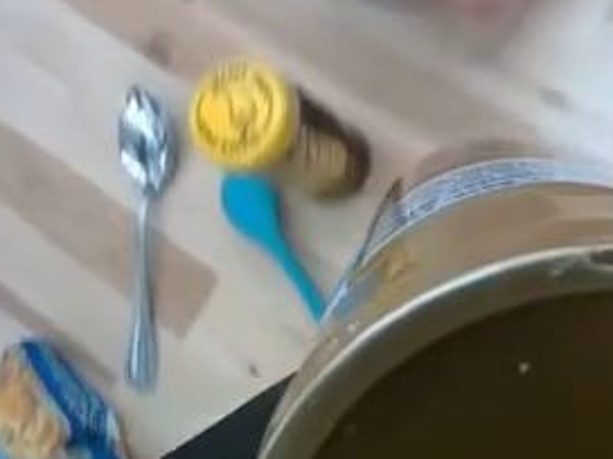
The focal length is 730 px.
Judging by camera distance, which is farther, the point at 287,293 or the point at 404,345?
the point at 287,293

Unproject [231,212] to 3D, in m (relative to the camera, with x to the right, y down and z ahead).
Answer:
(-0.042, -0.009, 0.453)

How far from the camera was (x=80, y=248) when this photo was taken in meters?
0.510

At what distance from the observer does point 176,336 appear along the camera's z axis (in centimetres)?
47.1

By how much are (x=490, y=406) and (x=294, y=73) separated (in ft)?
1.354

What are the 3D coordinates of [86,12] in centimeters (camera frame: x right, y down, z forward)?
(-13.9, -14.1, 53.1)

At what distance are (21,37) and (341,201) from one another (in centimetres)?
26.2

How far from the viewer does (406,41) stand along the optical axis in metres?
0.430

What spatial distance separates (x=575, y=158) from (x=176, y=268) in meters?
0.250

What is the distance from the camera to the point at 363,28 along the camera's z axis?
0.443 meters

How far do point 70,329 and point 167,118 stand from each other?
0.489 ft

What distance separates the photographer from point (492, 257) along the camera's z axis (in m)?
0.059

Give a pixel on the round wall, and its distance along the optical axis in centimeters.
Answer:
(334,361), 6.2 centimeters

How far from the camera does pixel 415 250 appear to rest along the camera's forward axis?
7.5 centimetres

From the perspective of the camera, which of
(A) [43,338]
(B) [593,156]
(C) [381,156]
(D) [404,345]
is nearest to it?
(D) [404,345]

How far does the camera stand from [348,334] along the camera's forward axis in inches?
2.50

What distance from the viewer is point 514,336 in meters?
0.059

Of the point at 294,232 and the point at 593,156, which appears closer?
the point at 593,156
